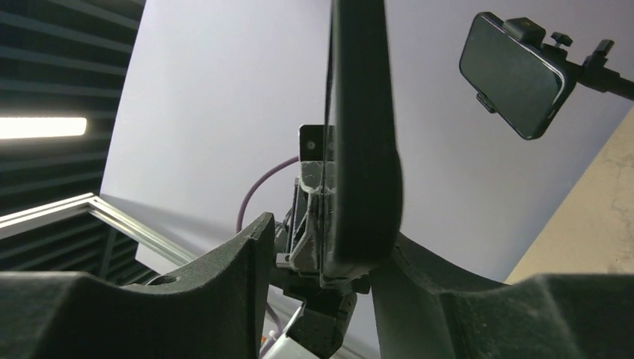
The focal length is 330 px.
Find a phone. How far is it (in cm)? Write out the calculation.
Pixel: (522, 85)
Opposite edges: (485, 106), (532, 45)
Size in pixels = sqrt((532 - 485)**2 + (106 - 45)**2) = 77 px
True size ~ 7.8 cm
Distance = focal length * true size / size in pixels = 330 * 7.8 / 77 = 33.4 cm
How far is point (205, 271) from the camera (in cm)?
8.0
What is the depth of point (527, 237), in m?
0.583
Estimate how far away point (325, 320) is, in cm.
34.1
